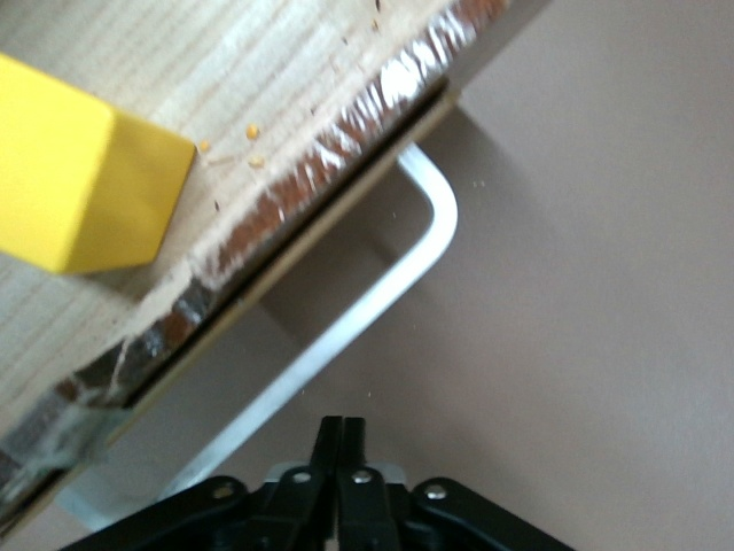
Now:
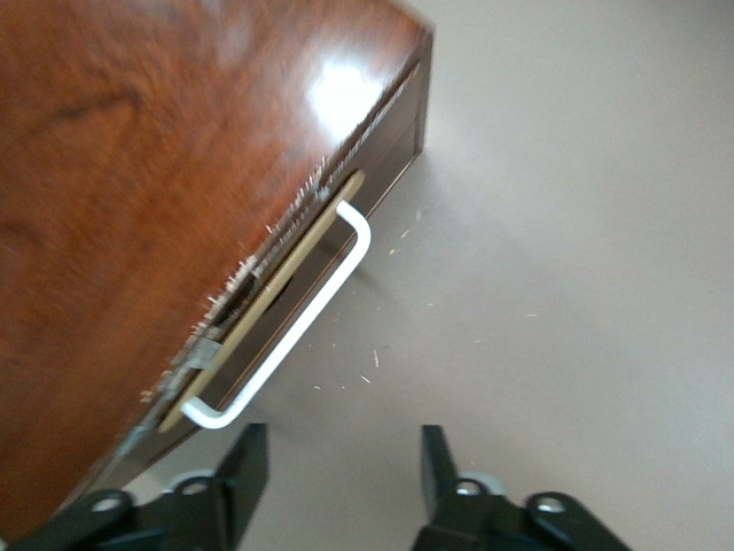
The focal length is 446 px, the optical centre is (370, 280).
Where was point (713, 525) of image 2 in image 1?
[693, 508]
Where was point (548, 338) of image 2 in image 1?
[497, 219]
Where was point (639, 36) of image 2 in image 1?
out of view
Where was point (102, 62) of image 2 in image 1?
out of view
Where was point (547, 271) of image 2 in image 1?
[507, 117]
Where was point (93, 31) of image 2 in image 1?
out of view
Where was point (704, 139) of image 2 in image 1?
out of view
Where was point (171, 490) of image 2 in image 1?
on the gripper
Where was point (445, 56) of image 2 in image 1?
out of view
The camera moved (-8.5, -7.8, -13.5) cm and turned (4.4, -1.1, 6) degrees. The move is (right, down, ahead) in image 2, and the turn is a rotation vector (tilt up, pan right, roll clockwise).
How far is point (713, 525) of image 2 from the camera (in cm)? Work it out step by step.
Same point in image 1: (693, 508)
Lens distortion: small
Corrected for the turn = (693, 508) rotated by (-4.4, 1.1, -6) degrees = (745, 519)
Disparity in x = 745 - 713 = 32 px
Pixels from centre = 745 - 370 = 375 px
Depth = (focal length * move right - pixels from centre * move ahead) / disparity = (446 * (-8.5) - 375 * (-13.5)) / 32 = (-3791 - (-5062.5)) / 32 = 1271.5 / 32 = 39.7 cm
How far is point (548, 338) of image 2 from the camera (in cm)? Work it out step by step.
Same point in image 1: (497, 219)
Lens distortion: small
Corrected for the turn = (497, 219) rotated by (-4.4, 1.1, -6) degrees = (500, 240)
Disparity in y = 240 - 338 = -98 px
Pixels from centre = 240 - 280 = -40 px
Depth = (focal length * move down - pixels from centre * move ahead) / disparity = (446 * (-7.8) - (-40) * (-13.5)) / (-98) = (-3478.8 - 540) / (-98) = -4018.8 / (-98) = 41.0 cm
